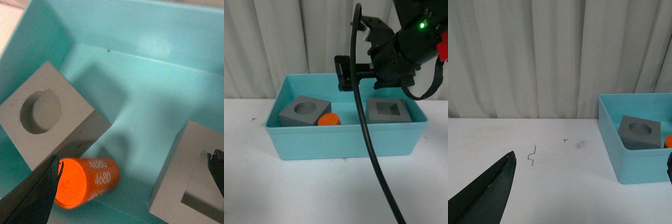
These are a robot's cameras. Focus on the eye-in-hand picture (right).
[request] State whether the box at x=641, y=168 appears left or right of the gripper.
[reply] Right.
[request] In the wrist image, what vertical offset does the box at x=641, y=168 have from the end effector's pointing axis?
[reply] 0.201 m down.
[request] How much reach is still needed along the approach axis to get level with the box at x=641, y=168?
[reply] About 0.182 m.
